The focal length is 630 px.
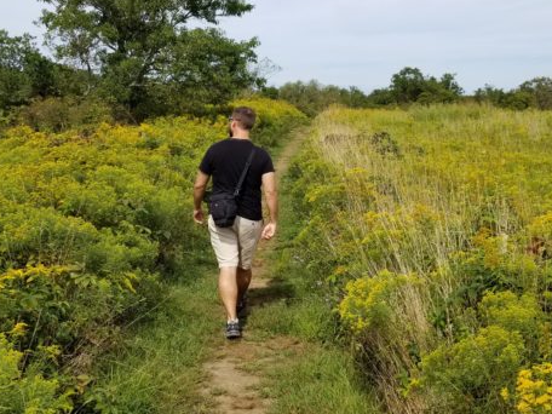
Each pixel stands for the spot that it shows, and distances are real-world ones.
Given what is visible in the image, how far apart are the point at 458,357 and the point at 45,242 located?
3577 mm

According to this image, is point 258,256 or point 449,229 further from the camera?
point 258,256

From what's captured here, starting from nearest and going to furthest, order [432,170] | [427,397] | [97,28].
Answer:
1. [427,397]
2. [432,170]
3. [97,28]

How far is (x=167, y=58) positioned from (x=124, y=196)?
453 inches

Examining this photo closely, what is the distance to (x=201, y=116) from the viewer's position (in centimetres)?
1910

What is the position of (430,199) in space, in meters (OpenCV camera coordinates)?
(1.51, -0.08, 6.20)

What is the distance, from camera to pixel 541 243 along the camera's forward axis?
4.31 metres

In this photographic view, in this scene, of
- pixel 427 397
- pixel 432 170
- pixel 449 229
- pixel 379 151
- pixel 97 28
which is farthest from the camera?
pixel 97 28

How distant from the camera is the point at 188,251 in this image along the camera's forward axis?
8168mm

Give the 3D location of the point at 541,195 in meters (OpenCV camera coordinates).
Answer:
(2.67, -0.11, 6.42)

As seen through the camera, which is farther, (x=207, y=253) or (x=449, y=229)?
(x=207, y=253)

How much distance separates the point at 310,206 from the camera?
911 cm

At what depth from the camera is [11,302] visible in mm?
3908

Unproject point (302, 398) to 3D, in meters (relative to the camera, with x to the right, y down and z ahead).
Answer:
(0.18, 1.35, 4.38)

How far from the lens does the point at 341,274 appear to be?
5726 millimetres

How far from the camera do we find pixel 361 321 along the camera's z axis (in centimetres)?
407

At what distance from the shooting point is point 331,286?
19.7 feet

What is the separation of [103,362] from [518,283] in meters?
2.92

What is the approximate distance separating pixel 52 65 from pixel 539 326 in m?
16.1

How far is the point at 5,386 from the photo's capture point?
2.88m

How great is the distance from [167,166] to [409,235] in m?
5.95

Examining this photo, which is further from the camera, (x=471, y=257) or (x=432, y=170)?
(x=432, y=170)

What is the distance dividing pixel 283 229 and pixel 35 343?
6.01 m
